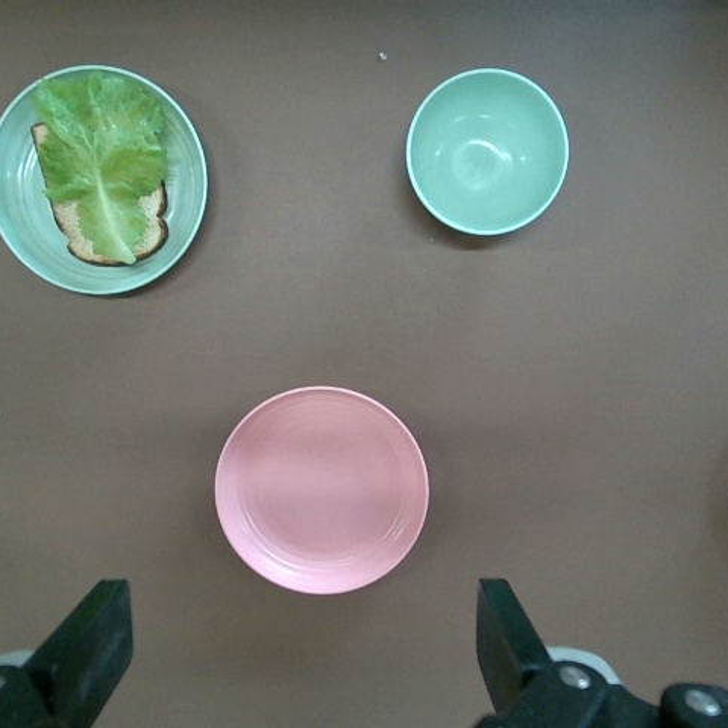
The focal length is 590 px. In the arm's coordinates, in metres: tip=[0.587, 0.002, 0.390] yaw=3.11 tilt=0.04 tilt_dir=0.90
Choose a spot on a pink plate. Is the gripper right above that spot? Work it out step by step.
Pink plate: pixel (322, 489)
Where the gripper would land: (342, 388)
Offset right in the image ≈ -0.021 m
Offset up in the image ≈ -0.098 m
Image right, in the arm's axes = (cos(yaw), sin(yaw)) = (cos(3.11), sin(3.11)) = (-1.000, 0.032)
Image up, in the arm's axes = (-sin(yaw), cos(yaw)) = (-0.032, -1.000)
Move = offset right × image right + offset up × image up = -0.021 × (-1.000, 0.032) + (-0.098) × (-0.032, -1.000) = (0.024, 0.097) m
Goal = tip + move = (0.587, 0.002) + (0.024, 0.097) = (0.611, 0.099) m
Distance to move = √(0.024² + 0.097²) = 0.100 m
Lined up (within 0.02 m)? 0.100 ≥ 0.02, so no
